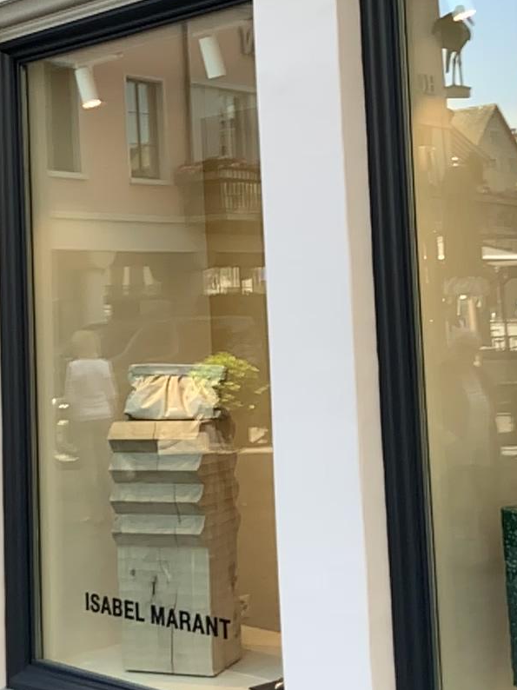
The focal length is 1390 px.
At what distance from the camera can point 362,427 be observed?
11.6 ft

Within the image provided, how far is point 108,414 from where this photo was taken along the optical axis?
486cm

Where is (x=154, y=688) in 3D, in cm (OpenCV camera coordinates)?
(-33, 108, 454)

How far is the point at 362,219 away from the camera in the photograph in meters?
3.53

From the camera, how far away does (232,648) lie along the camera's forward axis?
451cm

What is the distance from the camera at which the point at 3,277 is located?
4.75 metres

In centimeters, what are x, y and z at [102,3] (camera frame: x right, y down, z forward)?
(-49, -106, 424)

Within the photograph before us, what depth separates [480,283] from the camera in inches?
146

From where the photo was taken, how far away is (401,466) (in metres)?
3.62

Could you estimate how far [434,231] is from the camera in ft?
12.2

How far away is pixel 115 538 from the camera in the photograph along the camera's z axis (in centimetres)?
481
